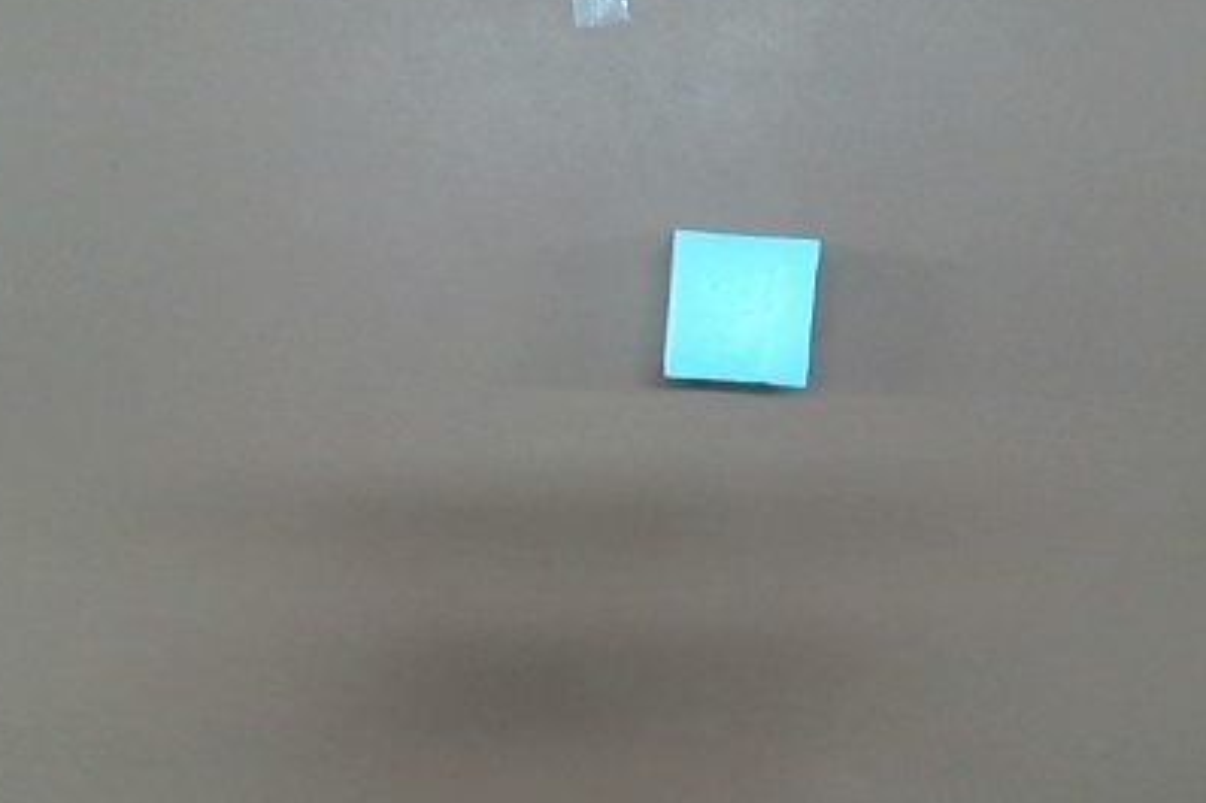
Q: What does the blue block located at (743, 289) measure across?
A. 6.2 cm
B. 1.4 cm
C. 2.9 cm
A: A
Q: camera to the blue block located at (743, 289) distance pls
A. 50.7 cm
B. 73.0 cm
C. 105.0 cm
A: A
